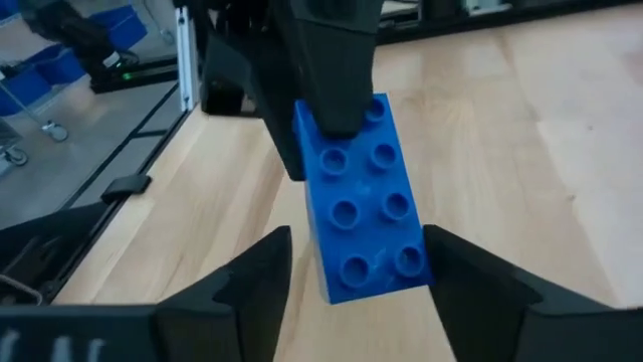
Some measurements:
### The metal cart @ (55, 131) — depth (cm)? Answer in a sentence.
From where the picture was taken, the metal cart @ (55, 131) is about 278.8 cm away.

